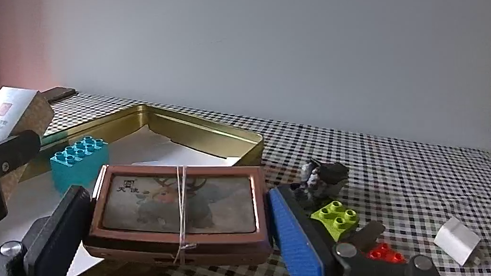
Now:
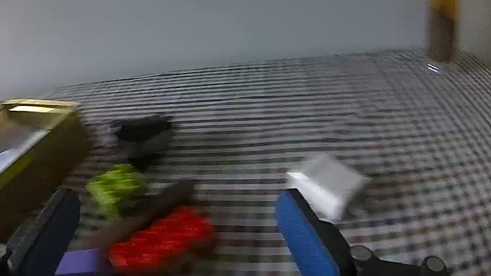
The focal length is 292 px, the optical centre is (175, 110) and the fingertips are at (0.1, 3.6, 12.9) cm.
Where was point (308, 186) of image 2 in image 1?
[451, 238]
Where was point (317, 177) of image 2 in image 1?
[456, 233]
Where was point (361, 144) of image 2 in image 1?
[467, 217]
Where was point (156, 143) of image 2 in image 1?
[335, 189]
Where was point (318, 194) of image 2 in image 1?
[457, 244]
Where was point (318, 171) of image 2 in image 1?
[456, 229]
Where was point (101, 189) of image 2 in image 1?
[327, 220]
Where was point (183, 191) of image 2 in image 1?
[377, 231]
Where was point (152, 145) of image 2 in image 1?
[332, 190]
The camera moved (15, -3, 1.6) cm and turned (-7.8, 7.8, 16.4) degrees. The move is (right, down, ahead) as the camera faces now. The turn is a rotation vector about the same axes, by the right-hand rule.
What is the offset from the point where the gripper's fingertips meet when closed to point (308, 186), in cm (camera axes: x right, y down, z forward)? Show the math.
In image 1: (451, 238)
Lens distortion: too large to triangulate
Depth ≈ 17.5 cm
Right of the camera ≈ 8.8 cm
Down from the camera ≈ 5.0 cm
From the fingertips = (right, down, depth) - fingertips = (8.8, 5.0, 17.5) - (0.1, 3.6, 12.9) = (8.7, 1.4, 4.6) cm
Between the fingers? no
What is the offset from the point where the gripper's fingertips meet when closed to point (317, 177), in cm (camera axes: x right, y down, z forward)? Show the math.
In image 1: (456, 233)
Lens distortion: too large to triangulate
Depth ≈ 17.6 cm
Right of the camera ≈ 9.5 cm
Down from the camera ≈ 4.5 cm
From the fingertips = (right, down, depth) - fingertips = (9.5, 4.5, 17.6) - (0.1, 3.6, 12.9) = (9.4, 0.9, 4.7) cm
Between the fingers? no
